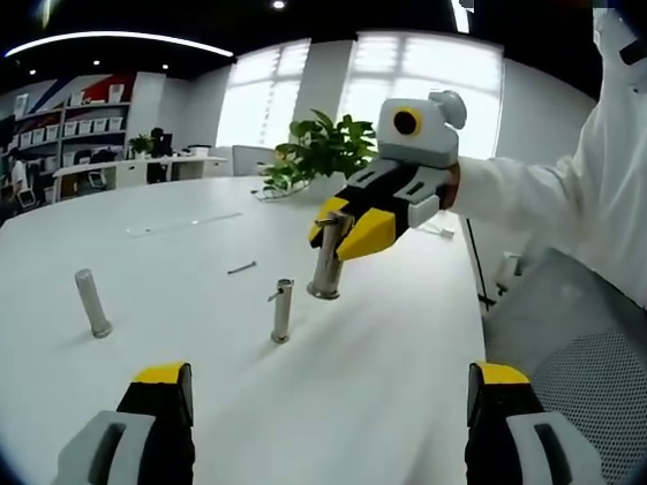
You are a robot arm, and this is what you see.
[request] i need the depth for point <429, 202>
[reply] 18.4 centimetres
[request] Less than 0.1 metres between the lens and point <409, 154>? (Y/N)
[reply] N
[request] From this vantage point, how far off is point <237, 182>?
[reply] 110.2 centimetres
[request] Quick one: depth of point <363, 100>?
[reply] 246.9 centimetres
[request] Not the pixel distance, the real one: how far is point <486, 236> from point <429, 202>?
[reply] 236.2 centimetres
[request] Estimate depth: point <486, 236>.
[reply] 200.1 centimetres
